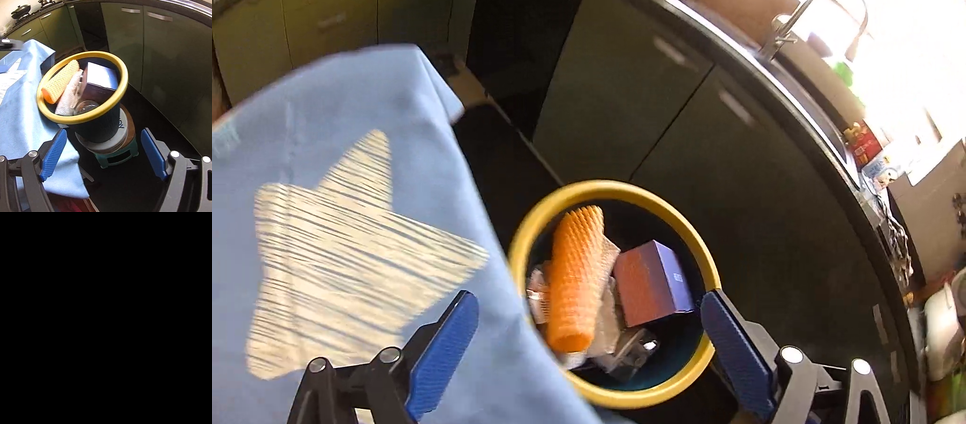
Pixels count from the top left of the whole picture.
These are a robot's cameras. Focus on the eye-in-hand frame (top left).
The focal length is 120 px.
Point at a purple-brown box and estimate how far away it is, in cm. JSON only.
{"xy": [99, 82], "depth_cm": 26.0}
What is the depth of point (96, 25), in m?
0.908
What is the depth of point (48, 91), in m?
0.244
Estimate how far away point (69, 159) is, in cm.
17.2
